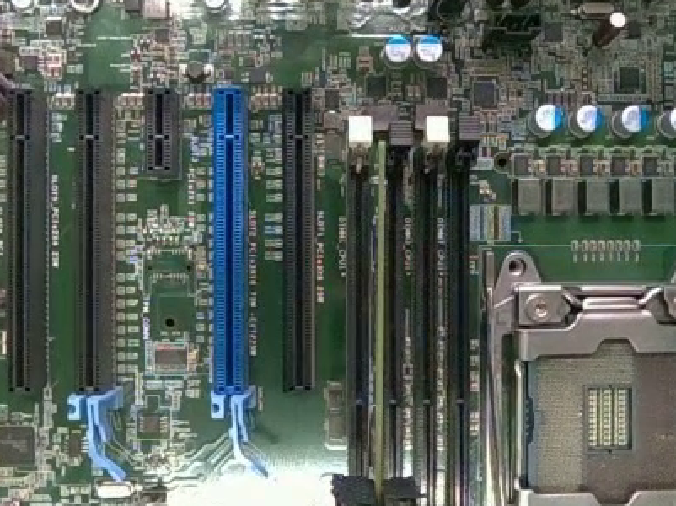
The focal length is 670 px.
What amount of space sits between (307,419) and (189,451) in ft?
0.12

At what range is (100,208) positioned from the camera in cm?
20.2

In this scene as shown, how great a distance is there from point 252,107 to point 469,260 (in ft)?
0.27

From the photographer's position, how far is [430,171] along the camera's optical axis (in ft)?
0.66

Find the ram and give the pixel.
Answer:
[381,312]

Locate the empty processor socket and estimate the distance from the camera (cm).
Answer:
(614, 414), 20.4 cm

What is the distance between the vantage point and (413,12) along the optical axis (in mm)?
206

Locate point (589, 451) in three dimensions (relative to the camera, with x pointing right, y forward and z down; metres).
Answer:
(0.077, 0.203, 0.061)

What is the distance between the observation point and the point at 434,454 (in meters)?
0.20

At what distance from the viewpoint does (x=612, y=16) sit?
19.5 cm

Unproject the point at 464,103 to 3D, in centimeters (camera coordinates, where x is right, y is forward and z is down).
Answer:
(3.9, 20.6, -4.6)

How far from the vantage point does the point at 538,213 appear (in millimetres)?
204

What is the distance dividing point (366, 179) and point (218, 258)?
5.1 cm

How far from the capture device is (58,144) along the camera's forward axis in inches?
7.99

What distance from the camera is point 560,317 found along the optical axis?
20.2 cm

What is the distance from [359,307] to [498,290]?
4.3 cm
